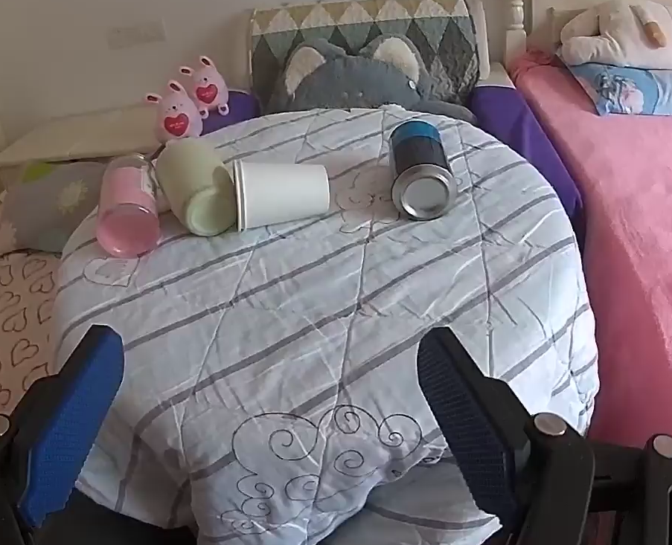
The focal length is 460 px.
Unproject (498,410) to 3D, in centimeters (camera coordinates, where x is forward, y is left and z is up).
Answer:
(9.0, -3.5, -3.0)

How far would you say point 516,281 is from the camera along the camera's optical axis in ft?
1.23

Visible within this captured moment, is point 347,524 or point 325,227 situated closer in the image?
point 347,524

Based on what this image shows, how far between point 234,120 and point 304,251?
2.720 feet

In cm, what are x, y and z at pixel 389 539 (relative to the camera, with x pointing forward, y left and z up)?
(35.0, -5.4, -23.2)

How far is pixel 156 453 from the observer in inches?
13.03

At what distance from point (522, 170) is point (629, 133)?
0.61 meters

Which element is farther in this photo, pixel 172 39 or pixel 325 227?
pixel 172 39

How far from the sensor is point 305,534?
1.142ft

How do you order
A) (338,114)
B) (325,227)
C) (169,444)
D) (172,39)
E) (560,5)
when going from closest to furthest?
(169,444), (325,227), (338,114), (560,5), (172,39)

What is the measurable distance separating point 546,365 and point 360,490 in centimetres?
17.2

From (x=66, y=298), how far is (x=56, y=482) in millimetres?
398

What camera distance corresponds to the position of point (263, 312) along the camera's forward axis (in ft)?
1.24

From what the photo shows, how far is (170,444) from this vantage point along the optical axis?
31.1 centimetres

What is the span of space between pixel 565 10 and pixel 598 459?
1.50 metres

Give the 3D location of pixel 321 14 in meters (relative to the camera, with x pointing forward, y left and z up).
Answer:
(1.200, 0.025, 0.752)

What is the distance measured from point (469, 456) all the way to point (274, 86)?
51.16 inches

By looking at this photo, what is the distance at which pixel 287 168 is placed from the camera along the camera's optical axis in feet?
1.48

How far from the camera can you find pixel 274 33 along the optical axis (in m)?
1.20

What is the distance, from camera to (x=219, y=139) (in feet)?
2.16

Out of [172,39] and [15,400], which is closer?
[15,400]

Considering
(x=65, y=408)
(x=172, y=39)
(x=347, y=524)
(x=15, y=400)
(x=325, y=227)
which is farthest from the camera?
(x=172, y=39)

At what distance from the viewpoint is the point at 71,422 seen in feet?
0.27
